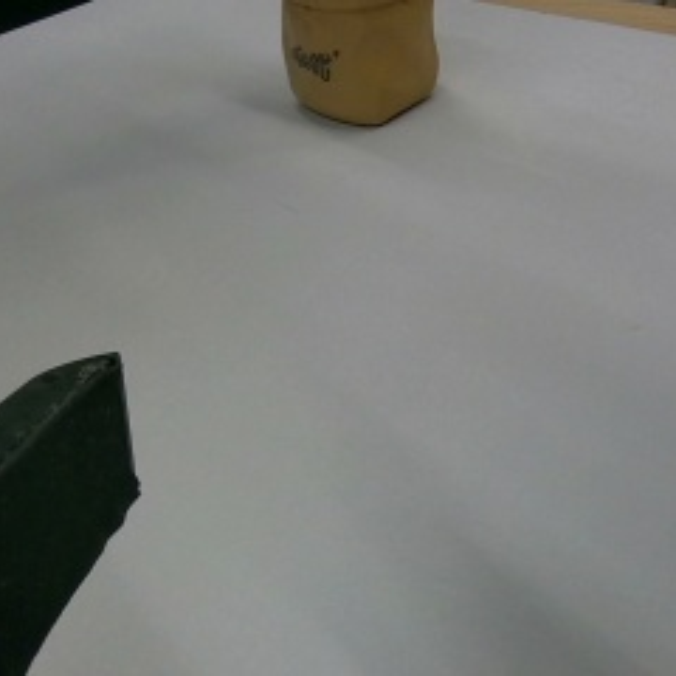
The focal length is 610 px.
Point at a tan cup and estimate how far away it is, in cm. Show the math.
Pixel: (361, 49)
Endpoints: (285, 61), (437, 61)
Span in the image = 437 - 285 = 152 px
Real span ≈ 8.0 cm
Distance = focal length × real span / span in the image = 610 × 8.0 / 152 = 32.1 cm
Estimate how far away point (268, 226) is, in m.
0.269
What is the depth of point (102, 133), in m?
0.363
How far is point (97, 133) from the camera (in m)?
0.364
